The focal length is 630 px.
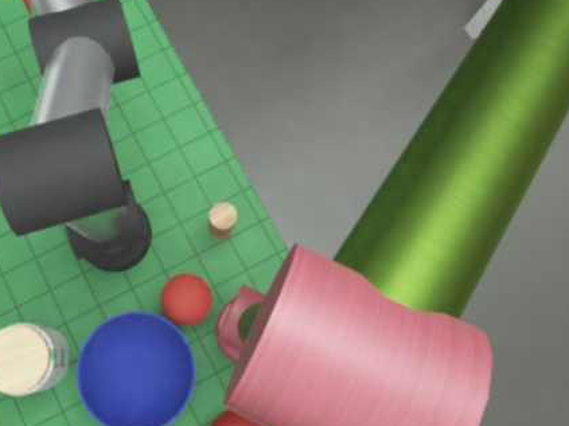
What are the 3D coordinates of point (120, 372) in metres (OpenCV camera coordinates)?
(-0.214, 0.209, 0.815)

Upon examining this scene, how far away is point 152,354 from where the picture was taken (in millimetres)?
826

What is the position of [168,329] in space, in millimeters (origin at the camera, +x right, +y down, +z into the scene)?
(-149, 149, 805)

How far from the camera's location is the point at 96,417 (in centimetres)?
74.7

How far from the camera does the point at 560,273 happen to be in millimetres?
1757

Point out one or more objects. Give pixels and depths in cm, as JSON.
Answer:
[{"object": "jar", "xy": [26, 359], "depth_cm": 68.8}, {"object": "bowl", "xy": [136, 372], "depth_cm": 81.8}, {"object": "cylinder", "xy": [222, 221], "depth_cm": 79.8}]

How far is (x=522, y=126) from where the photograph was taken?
0.289 meters

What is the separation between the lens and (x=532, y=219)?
5.833ft

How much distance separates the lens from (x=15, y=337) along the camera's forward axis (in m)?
0.691

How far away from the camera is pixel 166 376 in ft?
2.693

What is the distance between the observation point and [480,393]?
23.0 centimetres
